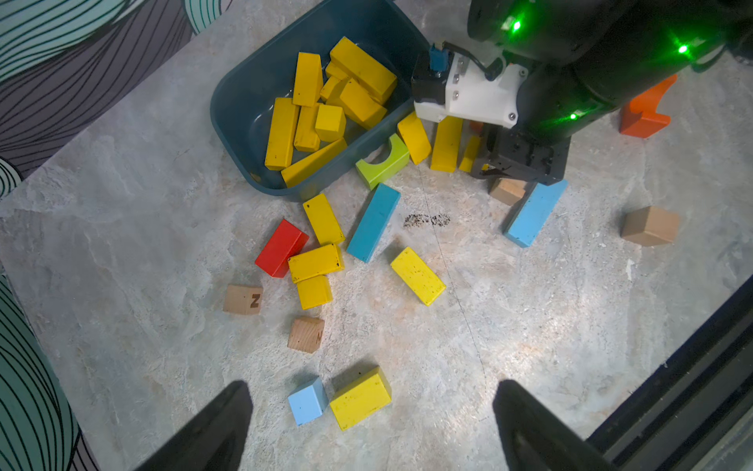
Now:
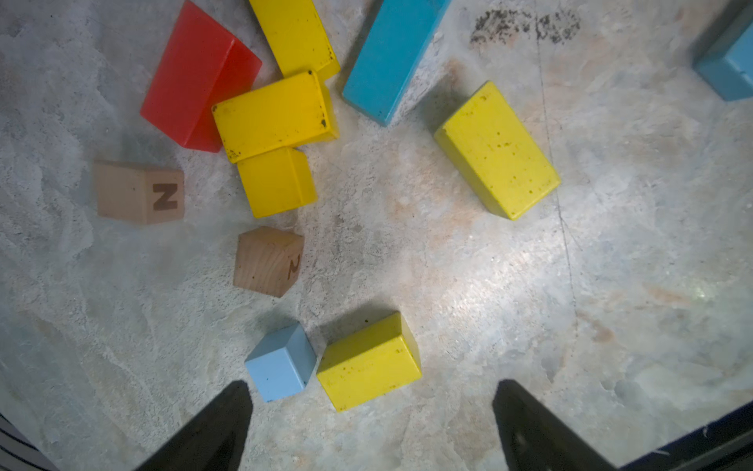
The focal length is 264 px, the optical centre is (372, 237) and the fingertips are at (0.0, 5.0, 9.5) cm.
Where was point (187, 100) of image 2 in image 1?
[278, 256]
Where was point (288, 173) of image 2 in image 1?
[320, 286]
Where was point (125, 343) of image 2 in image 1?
[205, 397]
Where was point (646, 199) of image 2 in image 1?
[501, 294]
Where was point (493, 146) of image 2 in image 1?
[413, 272]
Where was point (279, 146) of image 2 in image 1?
[317, 274]
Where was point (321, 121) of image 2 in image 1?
[336, 263]
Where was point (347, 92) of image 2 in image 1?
[349, 249]
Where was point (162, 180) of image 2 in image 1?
[255, 292]
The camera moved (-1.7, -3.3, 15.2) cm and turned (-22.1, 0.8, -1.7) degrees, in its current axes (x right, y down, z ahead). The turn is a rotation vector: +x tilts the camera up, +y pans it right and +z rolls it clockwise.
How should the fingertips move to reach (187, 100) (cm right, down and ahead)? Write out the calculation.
Same point in image 1: (278, 256)
Lens distortion: small
Without the rotation = (278, 256) rotated by (22.1, -0.8, 1.7) degrees = (270, 148)
Shift in x = 270 − 187 = 83 px
Pixels from centre = 270 − 372 = -102 px
Depth = (focal length × move right − pixels from centre × move ahead) / shift = (264 × (-1.7) − (-102) × 15.2) / 83 = (-448.8 − (-1550.4)) / 83 = 1101.6 / 83 = 13.3 cm
Right of the camera ≈ -9.3 cm
Down from the camera ≈ -6.5 cm
Offset = (right, down, depth) − fingertips = (-9.3, -6.5, 13.3) − (0.0, 5.0, 9.5) = (-9.3, -11.5, 3.8) cm
Is that point where the fingertips would close? no
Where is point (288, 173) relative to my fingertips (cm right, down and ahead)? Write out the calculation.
Same point in image 1: (320, 286)
Lens distortion: small
Without the rotation = (320, 286) rotated by (22.1, -0.8, 1.7) degrees = (316, 181)
Shift in x = 316 − 288 = 28 px
Pixels from centre = 316 − 372 = -56 px
Depth = (focal length × move right − pixels from centre × move ahead) / shift = (264 × (-1.7) − (-56) × 15.2) / 28 = (-448.8 − (-851.2)) / 28 = 402.4 / 28 = 14.4 cm
Right of the camera ≈ -4.6 cm
Down from the camera ≈ -3.3 cm
Offset = (right, down, depth) − fingertips = (-4.6, -3.3, 14.4) − (0.0, 5.0, 9.5) = (-4.6, -8.3, 4.9) cm
Is that point where the fingertips would close? no
